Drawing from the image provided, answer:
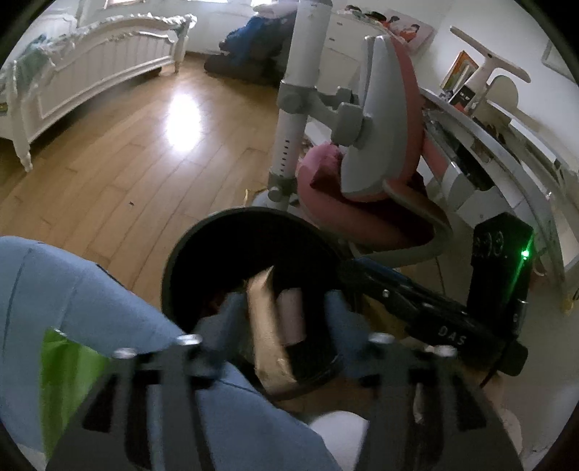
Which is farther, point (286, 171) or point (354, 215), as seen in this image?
point (286, 171)

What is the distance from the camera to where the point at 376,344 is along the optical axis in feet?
0.255

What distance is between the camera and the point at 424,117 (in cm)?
31.3

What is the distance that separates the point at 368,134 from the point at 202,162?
34.20 inches

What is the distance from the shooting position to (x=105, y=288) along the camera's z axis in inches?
4.20

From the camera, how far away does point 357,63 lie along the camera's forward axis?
136.6 centimetres

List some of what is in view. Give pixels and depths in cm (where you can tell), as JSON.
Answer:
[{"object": "desk", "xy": [510, 142]}, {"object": "white bed", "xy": [91, 73]}, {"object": "blue cushion", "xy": [72, 290]}, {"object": "gold wrapper", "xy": [266, 326]}, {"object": "black round trash bin", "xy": [203, 250], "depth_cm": 32.3}, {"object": "pink hair roller", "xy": [291, 315]}]

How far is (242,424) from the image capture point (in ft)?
0.309

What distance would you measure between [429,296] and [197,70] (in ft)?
9.120

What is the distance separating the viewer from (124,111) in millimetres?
1044

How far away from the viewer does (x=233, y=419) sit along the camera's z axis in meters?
0.094

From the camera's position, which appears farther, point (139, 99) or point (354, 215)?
point (139, 99)

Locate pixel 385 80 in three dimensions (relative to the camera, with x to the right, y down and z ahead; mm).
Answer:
(191, -306, 310)

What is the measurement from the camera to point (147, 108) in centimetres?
113.9

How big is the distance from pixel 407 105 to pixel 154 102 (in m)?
1.688

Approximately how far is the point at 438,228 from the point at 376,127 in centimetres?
24.8

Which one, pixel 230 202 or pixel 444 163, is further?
pixel 230 202

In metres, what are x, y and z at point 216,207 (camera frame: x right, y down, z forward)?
(-0.288, -0.145, 0.899)
